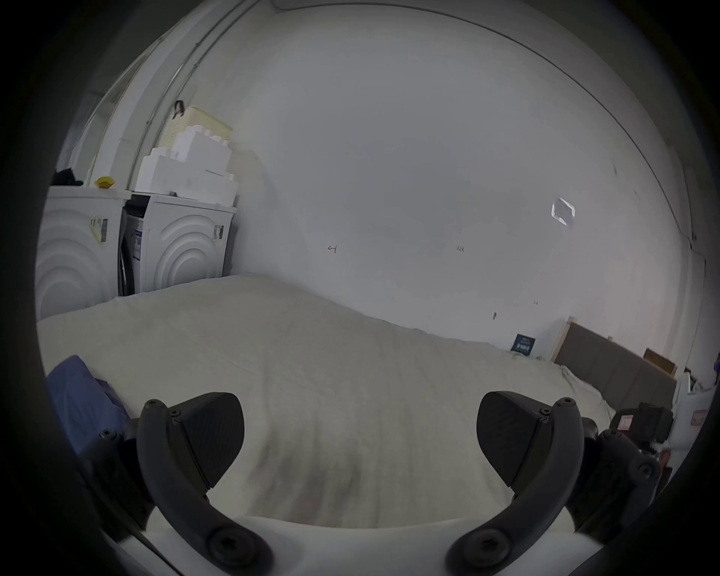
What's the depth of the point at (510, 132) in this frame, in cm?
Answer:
about 85 centimeters
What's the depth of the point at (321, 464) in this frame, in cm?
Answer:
about 25 centimeters
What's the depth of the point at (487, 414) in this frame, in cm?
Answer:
about 7 centimeters
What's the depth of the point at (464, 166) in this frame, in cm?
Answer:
about 93 centimeters
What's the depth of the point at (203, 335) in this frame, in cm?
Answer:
about 43 centimeters
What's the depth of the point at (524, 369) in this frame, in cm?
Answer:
about 78 centimeters
